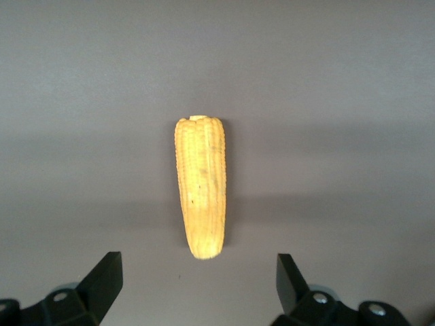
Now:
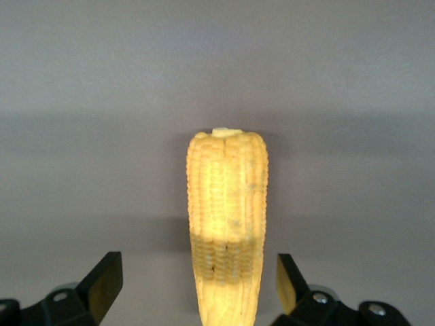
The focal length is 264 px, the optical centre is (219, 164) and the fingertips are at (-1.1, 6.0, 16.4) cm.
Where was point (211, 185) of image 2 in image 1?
[188, 147]
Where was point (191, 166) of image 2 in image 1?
[177, 138]
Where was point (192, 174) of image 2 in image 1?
[177, 143]
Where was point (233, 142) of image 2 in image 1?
[200, 122]
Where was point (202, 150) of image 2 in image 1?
[183, 127]
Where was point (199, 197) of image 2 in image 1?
[182, 157]
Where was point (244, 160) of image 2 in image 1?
[207, 132]
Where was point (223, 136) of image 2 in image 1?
[195, 120]
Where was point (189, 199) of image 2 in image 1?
[176, 159]
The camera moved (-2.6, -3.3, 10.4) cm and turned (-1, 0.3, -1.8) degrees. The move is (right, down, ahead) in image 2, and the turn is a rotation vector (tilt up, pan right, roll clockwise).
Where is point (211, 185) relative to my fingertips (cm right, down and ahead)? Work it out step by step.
In image 1: (188, 147)
Lens distortion: small
Corrected for the turn = (188, 147) rotated by (1, -0.3, 1.8) degrees = (187, 141)
Parallax in y = 141 - 185 = -44 px
Pixels from centre = 141 - 164 = -23 px
Depth = (focal length * move down - pixels from centre * move ahead) / parallax = (264 * (-3.3) - (-23) * 10.4) / (-44) = (-871.2 - (-239.2)) / (-44) = -632 / (-44) = 14.4 cm
Right of the camera = (x - centre x) * depth / focal length = (211 - 219) * 14.4 / 264 = -0.4 cm
Down from the camera = (y - centre y) * depth / focal length = (185 - 164) * 14.4 / 264 = 1.1 cm
From the fingertips = (right, down, depth) - fingertips = (-0.4, 1.1, 14.4) - (-1.1, 6.0, 16.4) = (0.7, -4.9, -2.0) cm
Would the fingertips close on that exact spot? no
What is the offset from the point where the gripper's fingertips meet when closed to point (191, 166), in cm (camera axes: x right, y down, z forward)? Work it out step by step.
In image 1: (177, 138)
Lens distortion: small
Corrected for the turn = (177, 138) rotated by (1, -0.3, 1.8) degrees = (176, 132)
Parallax in y = 132 - 166 = -34 px
Pixels from centre = 132 - 164 = -32 px
Depth = (focal length * move down - pixels from centre * move ahead) / parallax = (264 * (-3.3) - (-32) * 10.4) / (-34) = (-871.2 - (-332.8)) / (-34) = -538.4 / (-34) = 15.8 cm
Right of the camera = (x - centre x) * depth / focal length = (191 - 219) * 15.8 / 264 = -1.7 cm
Down from the camera = (y - centre y) * depth / focal length = (166 - 164) * 15.8 / 264 = 0.1 cm
From the fingertips = (right, down, depth) - fingertips = (-1.7, 0.1, 15.8) - (-1.1, 6.0, 16.4) = (-0.6, -5.9, -0.6) cm
Would the fingertips close on that exact spot? no
